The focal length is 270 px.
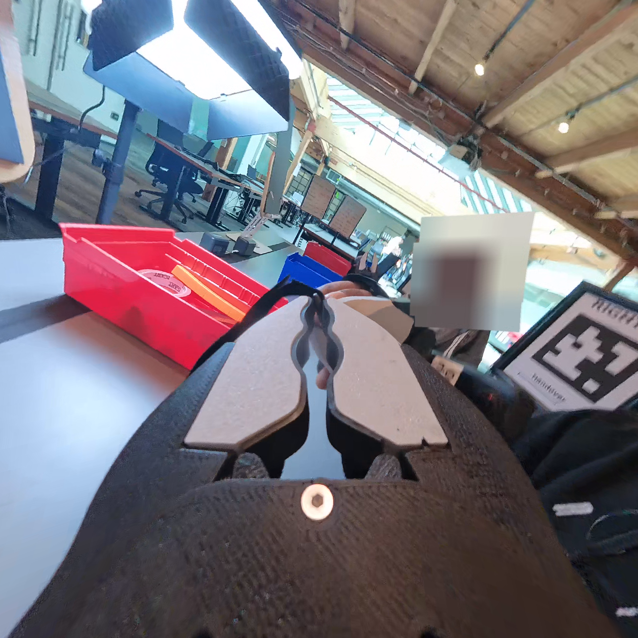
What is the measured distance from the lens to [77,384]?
29.5 cm

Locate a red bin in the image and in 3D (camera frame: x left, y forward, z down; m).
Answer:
(138,310), at (0.249, 0.369, -0.011)

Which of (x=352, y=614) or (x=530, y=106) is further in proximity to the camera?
(x=530, y=106)

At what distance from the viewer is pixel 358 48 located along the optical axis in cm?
415.5

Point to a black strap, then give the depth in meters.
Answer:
(265, 303), 0.160 meters

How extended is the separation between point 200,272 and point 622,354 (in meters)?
0.90

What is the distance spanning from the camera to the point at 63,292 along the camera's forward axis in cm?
39.8

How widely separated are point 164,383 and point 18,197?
8.872 ft

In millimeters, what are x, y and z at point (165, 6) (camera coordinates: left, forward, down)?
(168, 293, -342)

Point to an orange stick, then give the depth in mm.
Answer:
(207,293), 533 mm

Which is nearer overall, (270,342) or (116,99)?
(270,342)

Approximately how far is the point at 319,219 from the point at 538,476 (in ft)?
8.12

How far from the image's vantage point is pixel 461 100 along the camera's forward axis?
4035 millimetres

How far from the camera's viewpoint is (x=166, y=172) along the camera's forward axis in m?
3.07

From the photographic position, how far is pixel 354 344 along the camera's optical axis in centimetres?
9.5

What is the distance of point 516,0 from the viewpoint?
249.3cm

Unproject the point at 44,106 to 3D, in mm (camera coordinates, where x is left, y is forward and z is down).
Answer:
(1303, 1268, -1007)

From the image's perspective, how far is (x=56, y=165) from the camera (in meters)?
1.75

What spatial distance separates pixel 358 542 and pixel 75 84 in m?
6.33

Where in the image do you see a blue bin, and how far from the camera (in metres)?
(307, 271), 0.885 metres

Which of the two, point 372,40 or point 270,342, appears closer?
point 270,342
